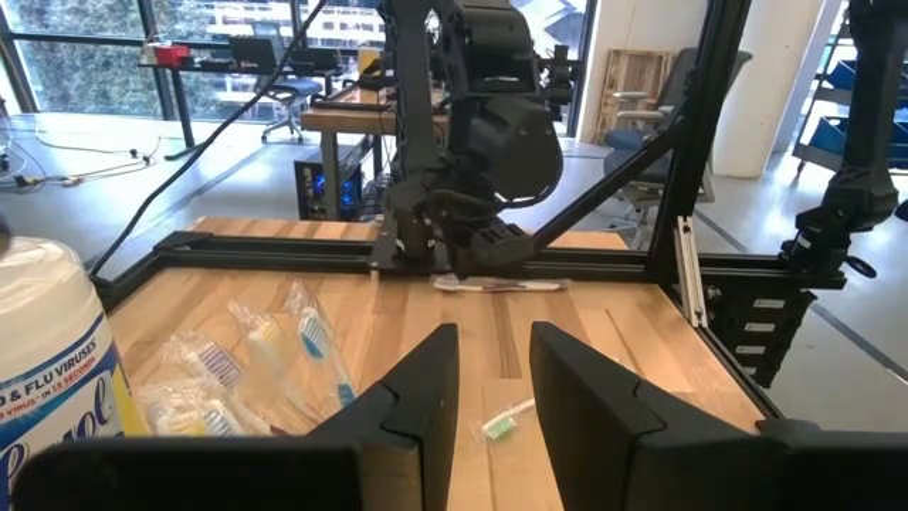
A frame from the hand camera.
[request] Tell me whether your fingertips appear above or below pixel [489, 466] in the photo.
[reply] Above.
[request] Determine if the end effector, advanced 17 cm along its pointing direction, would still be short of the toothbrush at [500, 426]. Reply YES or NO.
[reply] YES.
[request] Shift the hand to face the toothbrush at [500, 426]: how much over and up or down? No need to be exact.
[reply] Right 3 cm, down 23 cm.
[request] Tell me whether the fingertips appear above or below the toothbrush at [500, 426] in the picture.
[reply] Above.
